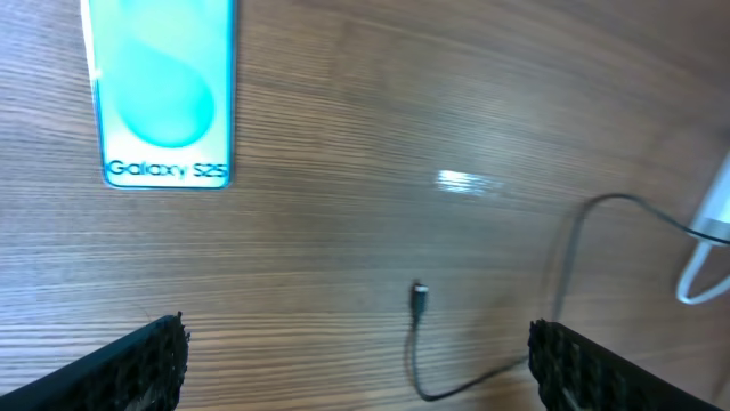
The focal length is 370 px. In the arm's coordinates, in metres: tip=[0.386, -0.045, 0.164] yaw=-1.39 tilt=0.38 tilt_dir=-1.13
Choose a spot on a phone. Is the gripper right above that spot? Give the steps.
Phone: pixel (161, 41)
Going straight down, the gripper lands at: (270, 168)
Offset right in the image ≈ -0.053 m
Offset up in the image ≈ 0.077 m
Image right, in the arm's axes = (cos(yaw), sin(yaw)) = (cos(-1.39), sin(-1.39)) = (0.180, -0.984)
Image up, in the arm's axes = (-sin(yaw), cos(yaw)) = (0.984, 0.180)
Move = offset right × image right + offset up × image up = -0.053 × (0.180, -0.984) + 0.077 × (0.984, 0.180) = (0.066, 0.066) m
Goal = tip + move = (0.386, -0.045) + (0.066, 0.066) = (0.452, 0.021) m
Distance to move = √(0.066² + 0.066²) = 0.093 m
Lined up (within 0.02 m)? 0.093 ≥ 0.02, so no
